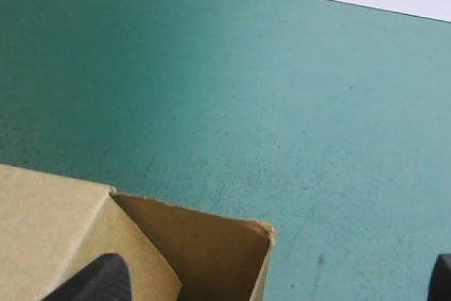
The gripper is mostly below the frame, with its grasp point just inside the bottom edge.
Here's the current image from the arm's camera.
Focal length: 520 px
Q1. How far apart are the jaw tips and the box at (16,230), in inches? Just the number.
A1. 7.9

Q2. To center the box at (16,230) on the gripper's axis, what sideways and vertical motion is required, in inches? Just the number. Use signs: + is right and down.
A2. [-5.2, 2.4]

